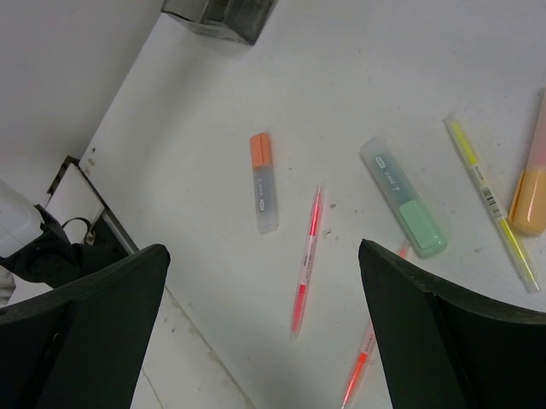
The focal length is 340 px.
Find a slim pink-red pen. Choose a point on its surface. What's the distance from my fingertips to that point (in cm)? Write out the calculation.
Where the fingertips would meet: at (262, 250), depth ≈ 14.9 cm
Slim pink-red pen: at (308, 259), depth ≈ 32.8 cm
Forward = object depth - fingertip depth = 32.8 - 14.9 = 17.9 cm
Right of the fingertips ≈ 3.8 cm
Down from the fingertips ≈ 3.2 cm
Total distance = √(forward² + right² + down²) = √(17.9² + 3.8² + 3.2²) = 18.6 cm
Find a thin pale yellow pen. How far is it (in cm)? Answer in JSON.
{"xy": [493, 203], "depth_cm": 25.2}
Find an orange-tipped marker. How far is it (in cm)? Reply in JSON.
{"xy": [533, 192], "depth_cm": 23.0}
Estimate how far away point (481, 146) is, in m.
0.272
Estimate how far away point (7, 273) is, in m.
0.702
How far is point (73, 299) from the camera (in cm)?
8.5
